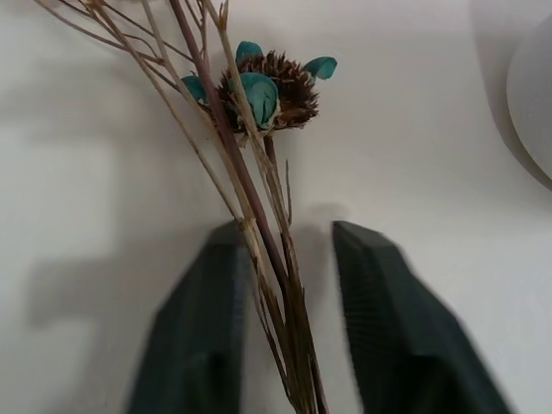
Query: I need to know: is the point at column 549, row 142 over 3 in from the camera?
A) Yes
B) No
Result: A)
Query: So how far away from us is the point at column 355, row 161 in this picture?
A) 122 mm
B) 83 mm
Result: A)
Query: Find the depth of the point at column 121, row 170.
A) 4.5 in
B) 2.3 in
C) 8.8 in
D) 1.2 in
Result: A)
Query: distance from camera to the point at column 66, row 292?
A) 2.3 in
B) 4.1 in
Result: B)
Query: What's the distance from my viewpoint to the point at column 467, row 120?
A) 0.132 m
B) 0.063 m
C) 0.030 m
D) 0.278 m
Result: A)
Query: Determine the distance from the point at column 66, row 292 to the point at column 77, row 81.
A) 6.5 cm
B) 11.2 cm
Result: A)
